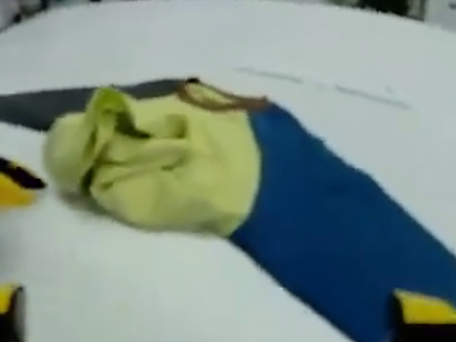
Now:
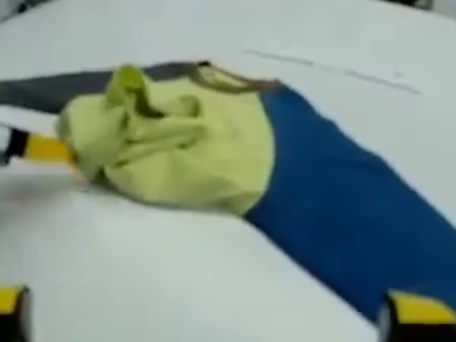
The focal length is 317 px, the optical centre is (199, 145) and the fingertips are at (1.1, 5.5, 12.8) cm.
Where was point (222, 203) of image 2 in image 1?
[207, 225]
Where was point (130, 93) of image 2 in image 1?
[109, 115]
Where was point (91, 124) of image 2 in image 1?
[75, 145]
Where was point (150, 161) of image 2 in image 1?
[134, 182]
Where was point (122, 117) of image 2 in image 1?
[107, 139]
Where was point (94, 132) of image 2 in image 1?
[78, 153]
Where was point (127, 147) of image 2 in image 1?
[112, 169]
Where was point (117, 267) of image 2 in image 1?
[103, 287]
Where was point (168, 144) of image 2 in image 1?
[153, 166]
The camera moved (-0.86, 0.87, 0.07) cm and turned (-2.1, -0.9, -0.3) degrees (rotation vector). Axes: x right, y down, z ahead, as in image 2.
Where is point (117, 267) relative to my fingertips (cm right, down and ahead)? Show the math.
Match in image 1: (103, 287)
Lens distortion: too large to triangulate
Depth ≈ 22.3 cm
Right of the camera ≈ -6.2 cm
Down from the camera ≈ 9.2 cm
From the fingertips = (right, down, depth) - fingertips = (-6.2, 9.2, 22.3) - (1.1, 5.5, 12.8) = (-7.3, 3.7, 9.5) cm
Between the fingers? no
